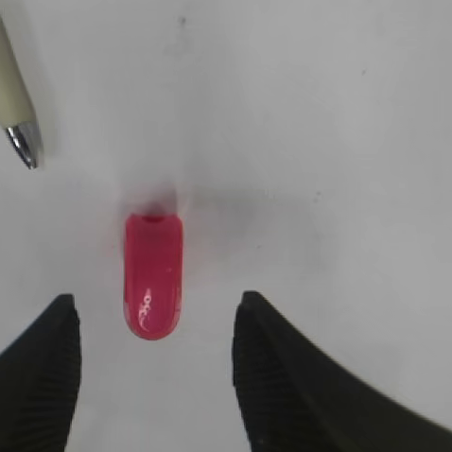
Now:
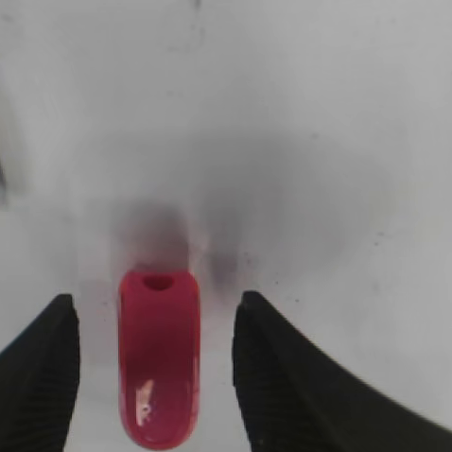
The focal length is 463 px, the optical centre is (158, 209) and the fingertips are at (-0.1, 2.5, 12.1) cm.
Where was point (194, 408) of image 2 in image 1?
[177, 306]
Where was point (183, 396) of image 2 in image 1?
[170, 297]
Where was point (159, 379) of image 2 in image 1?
[153, 286]
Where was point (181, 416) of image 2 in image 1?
[167, 312]
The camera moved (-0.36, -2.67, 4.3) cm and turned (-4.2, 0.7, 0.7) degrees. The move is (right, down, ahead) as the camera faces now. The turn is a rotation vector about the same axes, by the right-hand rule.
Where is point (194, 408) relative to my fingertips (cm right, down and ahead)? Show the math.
Same point in image 1: (177, 306)
Lens distortion: small
Without the rotation = (177, 306) rotated by (4.2, -0.7, -0.7) degrees = (172, 271)
Shift in y = 271 − 408 = -137 px
Pixels from centre = 271 − 209 = 62 px
Depth = (focal length × move down − pixels from centre × move ahead) / shift = (463 × (-2.67) − 62 × 4.3) / (-137) = (-1236.21 − 266.6) / (-137) = -1502.81 / (-137) = 11.0 cm
Right of the camera = (x − centre x) × depth / focal length = (194 − 158) × 11.0 / 463 = 0.9 cm
Down from the camera = (y − centre y) × depth / focal length = (408 − 209) × 11.0 / 463 = 4.7 cm
Offset = (right, down, depth) − fingertips = (0.9, 4.7, 11.0) − (-0.1, 2.5, 12.1) = (1.0, 2.2, -1.1) cm
Is that point where the fingertips would close? maybe
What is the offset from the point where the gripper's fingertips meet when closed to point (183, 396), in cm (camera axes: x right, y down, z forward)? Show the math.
Same point in image 1: (170, 297)
Lens distortion: small
Without the rotation = (170, 297) rotated by (4.2, -0.7, -0.7) degrees = (165, 262)
Shift in y = 262 − 396 = -134 px
Pixels from centre = 262 − 209 = 53 px
Depth = (focal length × move down − pixels from centre × move ahead) / shift = (463 × (-2.67) − 53 × 4.3) / (-134) = (-1236.21 − 227.9) / (-134) = -1464.11 / (-134) = 10.9 cm
Right of the camera = (x − centre x) × depth / focal length = (183 − 158) × 10.9 / 463 = 0.6 cm
Down from the camera = (y − centre y) × depth / focal length = (396 − 209) × 10.9 / 463 = 4.4 cm
Offset = (right, down, depth) − fingertips = (0.6, 4.4, 10.9) − (-0.1, 2.5, 12.1) = (0.7, 1.9, -1.2) cm
Is that point where the fingertips would close? maybe
